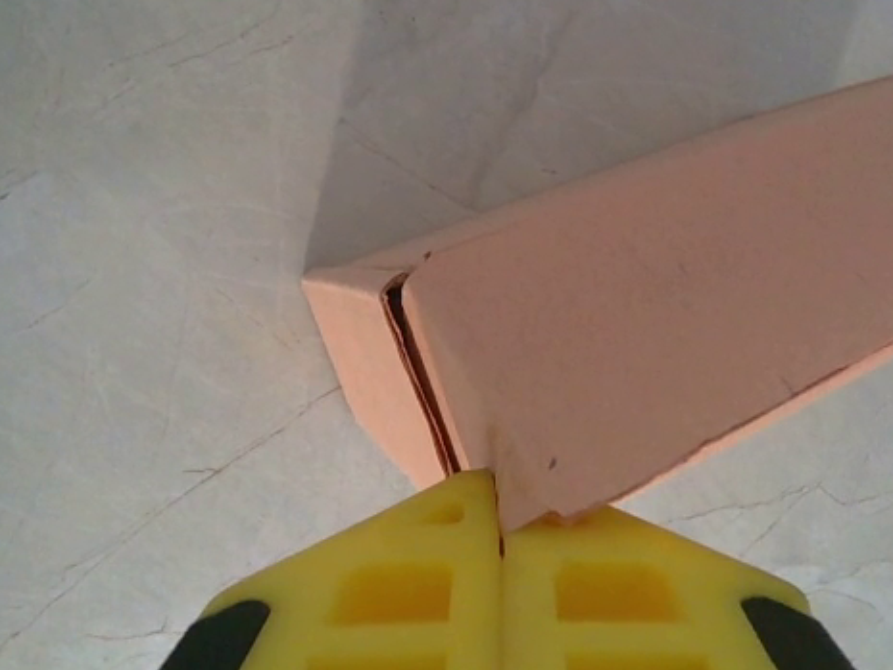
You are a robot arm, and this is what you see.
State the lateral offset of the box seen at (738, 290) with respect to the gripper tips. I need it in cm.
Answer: Right by 3.1 cm.
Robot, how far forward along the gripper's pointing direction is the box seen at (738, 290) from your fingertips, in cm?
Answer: 1.8 cm.
